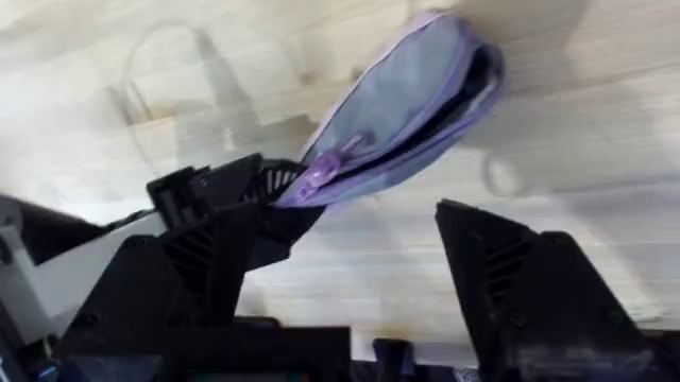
- What's the overall length of the bag? Give it in metres.
- 0.166m.
